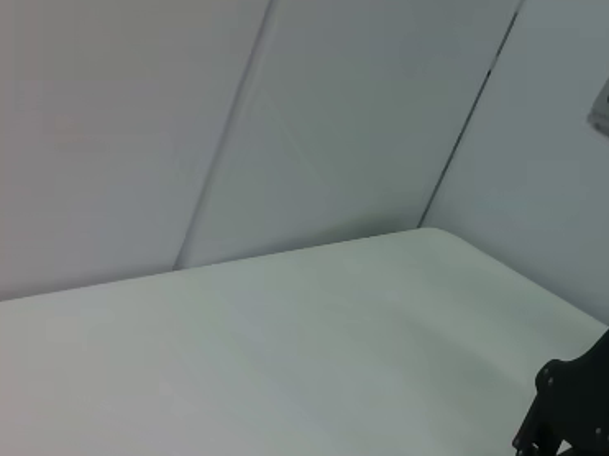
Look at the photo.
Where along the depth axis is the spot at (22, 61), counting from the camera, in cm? 49.5 cm
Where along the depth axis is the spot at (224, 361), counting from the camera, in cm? 59.3 cm
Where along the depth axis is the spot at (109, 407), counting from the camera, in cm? 50.9 cm
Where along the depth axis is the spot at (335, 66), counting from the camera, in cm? 72.3 cm
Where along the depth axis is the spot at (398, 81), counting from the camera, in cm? 80.9 cm
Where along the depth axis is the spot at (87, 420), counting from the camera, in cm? 49.3 cm
